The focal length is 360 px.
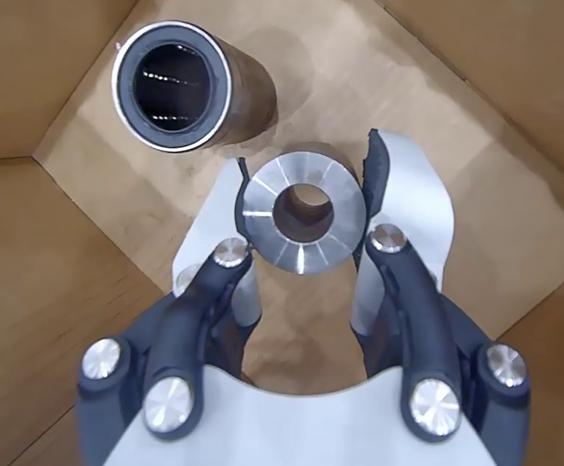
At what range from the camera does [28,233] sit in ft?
0.662

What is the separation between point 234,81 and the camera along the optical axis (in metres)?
0.130

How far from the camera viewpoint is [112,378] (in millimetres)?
77

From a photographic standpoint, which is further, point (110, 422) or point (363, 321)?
point (363, 321)

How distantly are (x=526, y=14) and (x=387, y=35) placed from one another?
0.320ft

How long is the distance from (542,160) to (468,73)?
0.063 metres

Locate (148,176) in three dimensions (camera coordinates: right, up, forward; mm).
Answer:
(-84, 35, 222)

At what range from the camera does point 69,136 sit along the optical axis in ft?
0.748

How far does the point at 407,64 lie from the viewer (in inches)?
6.63

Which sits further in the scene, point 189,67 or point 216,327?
point 189,67

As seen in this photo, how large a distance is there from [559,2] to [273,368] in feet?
0.758

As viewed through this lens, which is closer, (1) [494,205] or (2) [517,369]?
(2) [517,369]

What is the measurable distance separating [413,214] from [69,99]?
0.230 metres

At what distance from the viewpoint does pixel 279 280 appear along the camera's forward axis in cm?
22.1

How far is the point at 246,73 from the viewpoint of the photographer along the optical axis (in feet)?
0.468

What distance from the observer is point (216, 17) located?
185 millimetres

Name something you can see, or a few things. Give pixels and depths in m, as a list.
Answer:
- short metal cylinder (283, 246): 0.104 m

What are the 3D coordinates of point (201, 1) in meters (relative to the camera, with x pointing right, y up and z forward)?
(-0.049, 0.131, 0.184)
